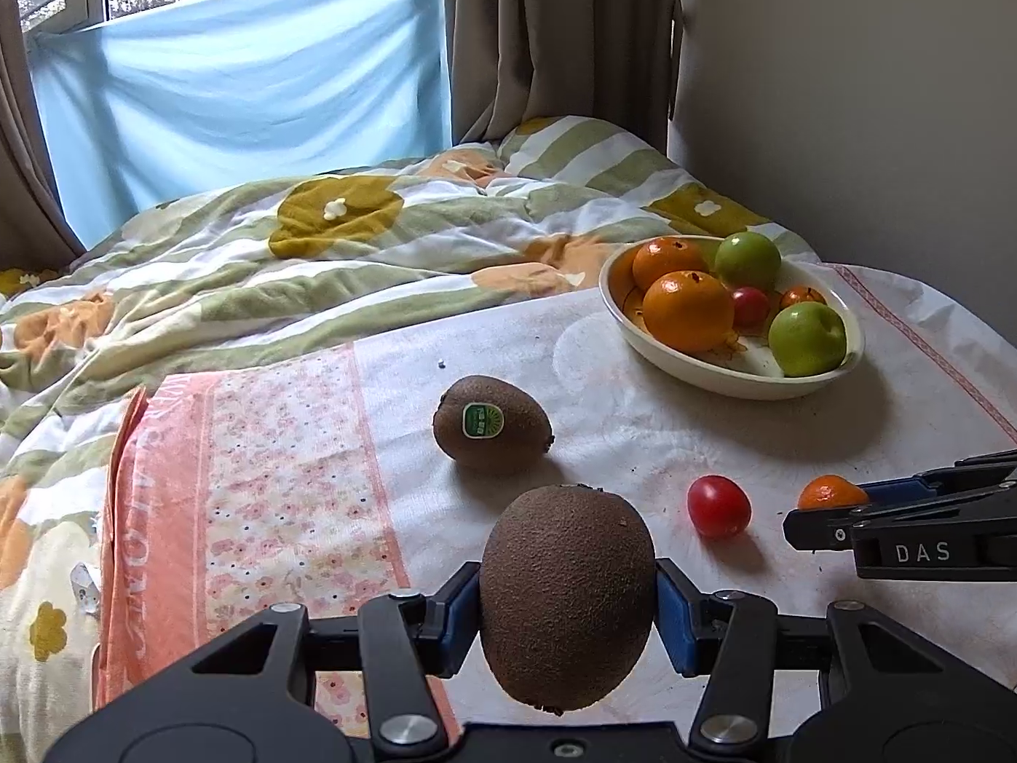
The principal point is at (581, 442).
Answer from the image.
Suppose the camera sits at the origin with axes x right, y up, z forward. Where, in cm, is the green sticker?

(-4.3, 1.5, 26.8)

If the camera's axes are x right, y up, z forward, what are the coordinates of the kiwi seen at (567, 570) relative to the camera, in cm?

(0.0, -2.8, 12.5)

